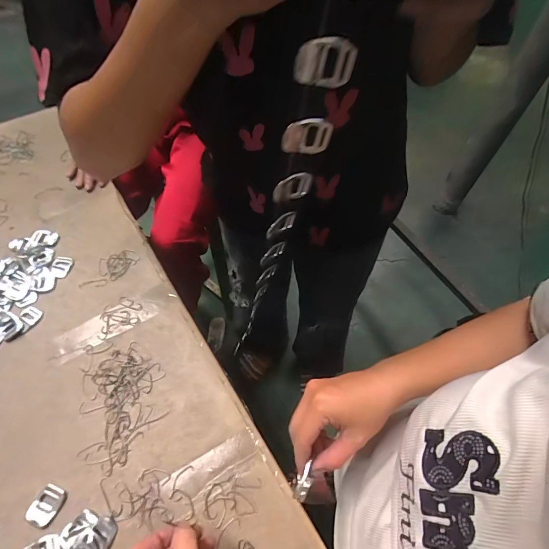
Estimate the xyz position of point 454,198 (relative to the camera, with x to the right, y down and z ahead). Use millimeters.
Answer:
(798, -338, 1565)

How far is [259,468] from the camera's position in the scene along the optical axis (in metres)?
0.42

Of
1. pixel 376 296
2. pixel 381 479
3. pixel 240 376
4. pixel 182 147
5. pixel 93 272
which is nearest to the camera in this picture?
pixel 381 479

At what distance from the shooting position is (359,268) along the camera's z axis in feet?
2.33

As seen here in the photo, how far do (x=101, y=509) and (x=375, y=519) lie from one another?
302 millimetres

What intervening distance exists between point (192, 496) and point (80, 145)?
0.40 m

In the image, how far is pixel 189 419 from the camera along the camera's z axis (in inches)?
17.73

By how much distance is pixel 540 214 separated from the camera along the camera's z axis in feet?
5.12

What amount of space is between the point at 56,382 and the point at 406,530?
451 mm

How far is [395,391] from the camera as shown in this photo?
1.095ft

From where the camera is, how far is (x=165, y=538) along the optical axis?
1.039 feet

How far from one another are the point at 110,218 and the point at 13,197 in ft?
0.63

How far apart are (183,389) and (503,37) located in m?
0.55

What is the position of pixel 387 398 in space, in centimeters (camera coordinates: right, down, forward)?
(10.6, 11.6, 33.0)

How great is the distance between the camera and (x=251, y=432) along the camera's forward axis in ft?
1.46

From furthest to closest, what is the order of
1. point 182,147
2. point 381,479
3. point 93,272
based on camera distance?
point 182,147 > point 93,272 > point 381,479

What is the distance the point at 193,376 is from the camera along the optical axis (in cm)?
47.9

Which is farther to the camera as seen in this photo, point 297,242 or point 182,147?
point 182,147

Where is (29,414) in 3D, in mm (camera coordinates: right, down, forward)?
(-315, 180, 453)

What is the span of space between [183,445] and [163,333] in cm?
15.4

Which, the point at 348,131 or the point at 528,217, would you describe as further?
the point at 528,217

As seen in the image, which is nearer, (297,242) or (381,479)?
(381,479)

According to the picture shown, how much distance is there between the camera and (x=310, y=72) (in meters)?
0.23
